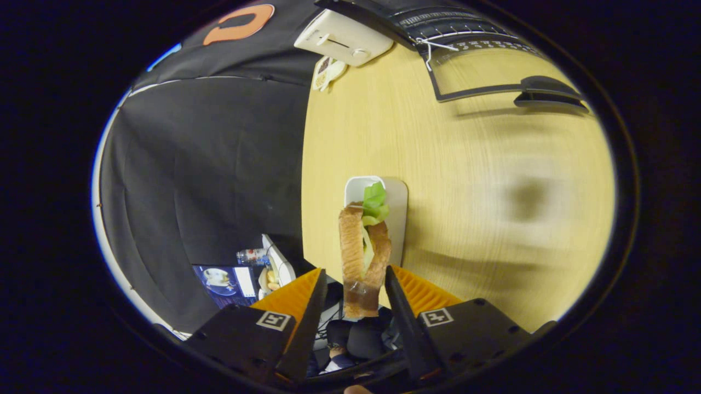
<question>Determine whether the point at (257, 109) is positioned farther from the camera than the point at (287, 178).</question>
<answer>No.</answer>
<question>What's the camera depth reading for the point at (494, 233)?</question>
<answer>11.7cm.</answer>
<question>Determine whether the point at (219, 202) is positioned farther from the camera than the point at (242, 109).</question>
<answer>Yes.</answer>
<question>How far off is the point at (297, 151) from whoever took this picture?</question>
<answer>82.5cm.</answer>
